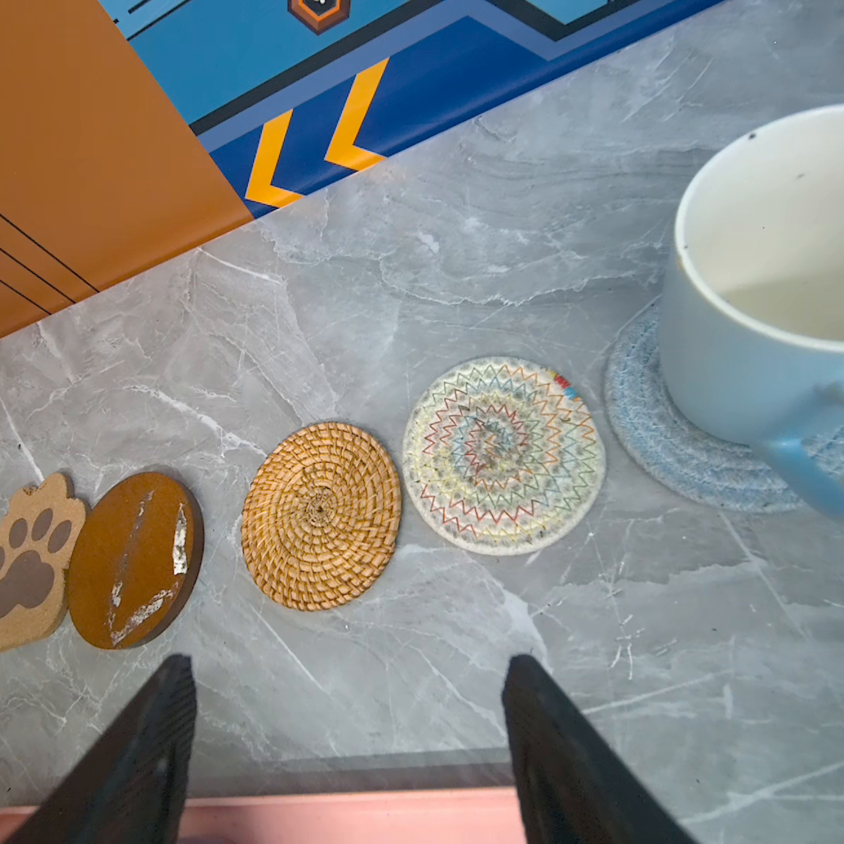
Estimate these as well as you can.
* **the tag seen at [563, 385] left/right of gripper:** Right
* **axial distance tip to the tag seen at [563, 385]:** 0.172m
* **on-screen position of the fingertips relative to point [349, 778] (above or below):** Above
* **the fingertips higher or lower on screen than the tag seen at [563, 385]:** Lower
